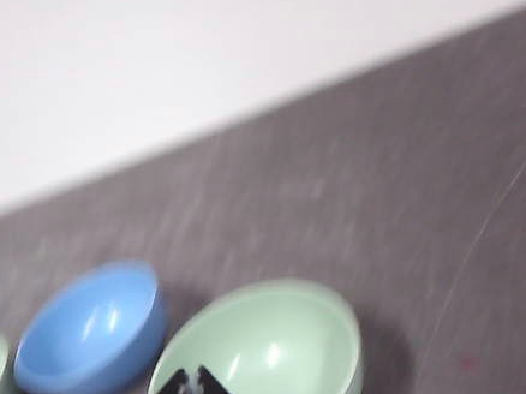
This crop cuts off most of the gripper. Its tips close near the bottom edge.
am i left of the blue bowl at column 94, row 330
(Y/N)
N
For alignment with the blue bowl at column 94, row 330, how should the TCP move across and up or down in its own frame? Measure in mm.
left 91 mm / down 158 mm
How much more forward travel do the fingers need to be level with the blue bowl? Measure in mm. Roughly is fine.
342 mm
